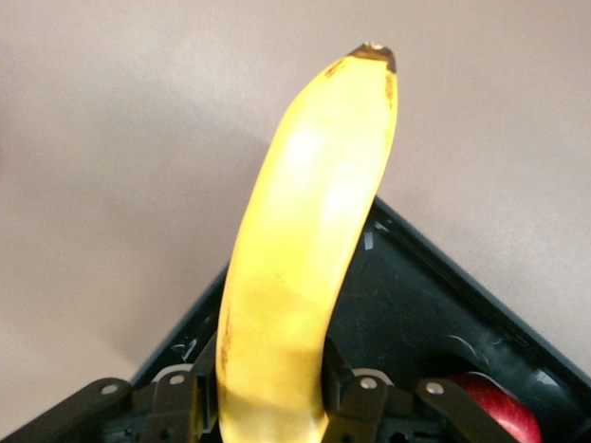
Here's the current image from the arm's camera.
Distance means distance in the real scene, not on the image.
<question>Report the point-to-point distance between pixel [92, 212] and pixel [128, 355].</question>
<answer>~144 mm</answer>
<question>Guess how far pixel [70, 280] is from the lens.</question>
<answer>~361 mm</answer>
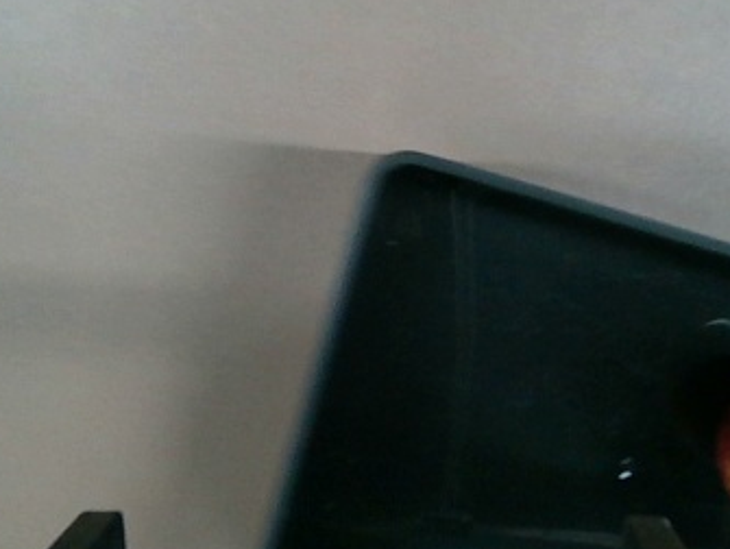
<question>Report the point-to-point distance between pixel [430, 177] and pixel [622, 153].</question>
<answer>~86 mm</answer>
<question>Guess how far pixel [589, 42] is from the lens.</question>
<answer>~356 mm</answer>
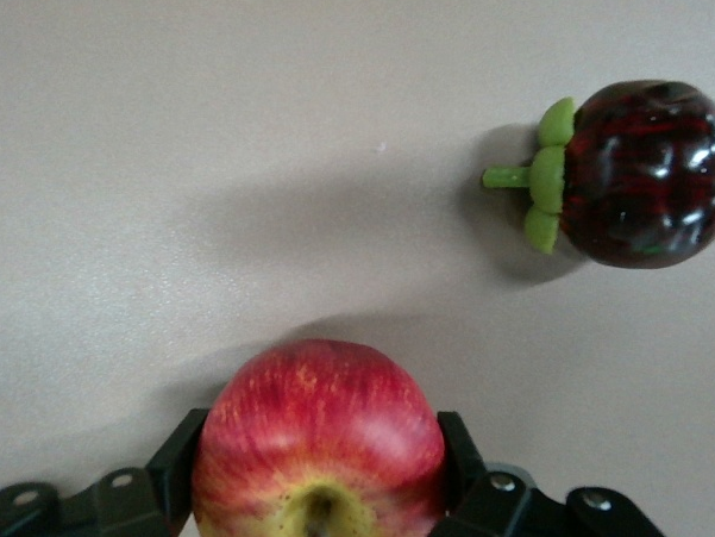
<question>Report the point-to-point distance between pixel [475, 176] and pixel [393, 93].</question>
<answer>~46 mm</answer>
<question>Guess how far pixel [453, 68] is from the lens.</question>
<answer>~182 mm</answer>
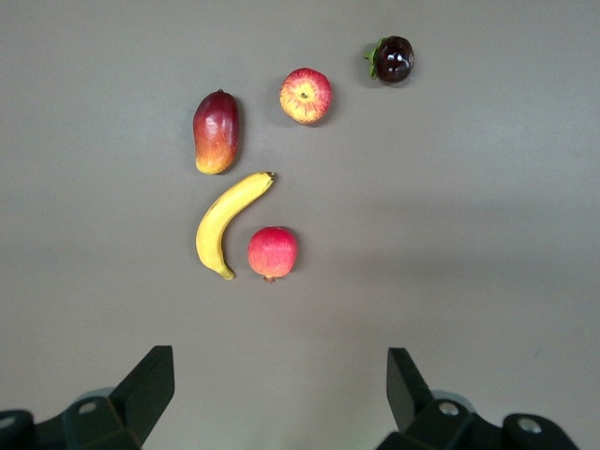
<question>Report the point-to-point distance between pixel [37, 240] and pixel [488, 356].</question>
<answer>~808 mm</answer>
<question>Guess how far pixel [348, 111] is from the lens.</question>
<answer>~563 mm</answer>
